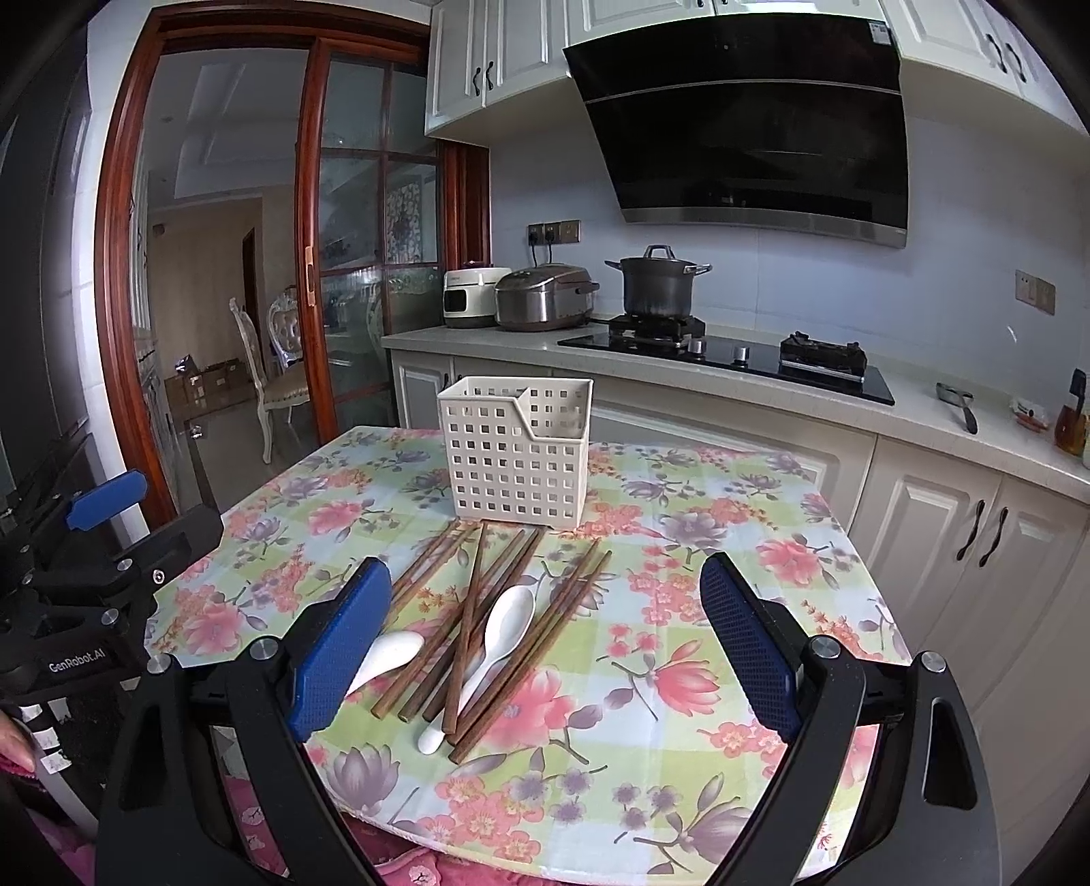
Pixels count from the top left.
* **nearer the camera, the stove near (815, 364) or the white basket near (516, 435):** the white basket
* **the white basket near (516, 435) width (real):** 14.7cm
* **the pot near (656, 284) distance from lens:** 98.1cm
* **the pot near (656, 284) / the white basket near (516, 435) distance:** 76.2cm
